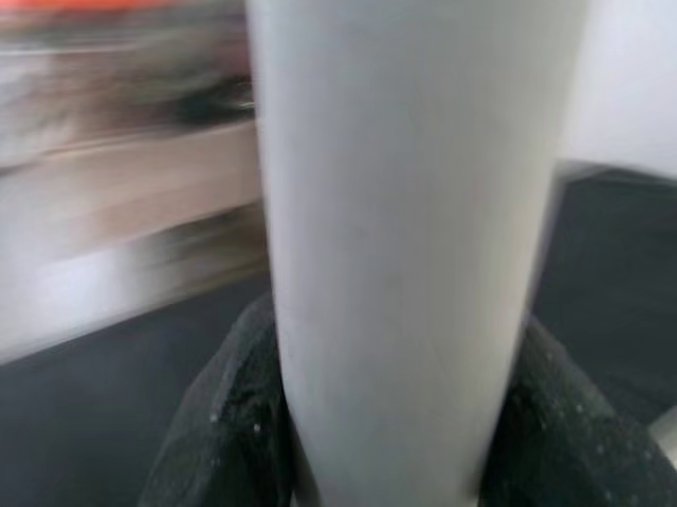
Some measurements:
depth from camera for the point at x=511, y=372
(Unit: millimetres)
62
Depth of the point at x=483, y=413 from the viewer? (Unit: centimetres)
6.0
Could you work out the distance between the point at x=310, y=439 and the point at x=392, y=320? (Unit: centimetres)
2.4
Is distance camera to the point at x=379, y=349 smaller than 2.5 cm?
nope
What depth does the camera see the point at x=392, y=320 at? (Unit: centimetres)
5.4
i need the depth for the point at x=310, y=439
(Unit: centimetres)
6.4
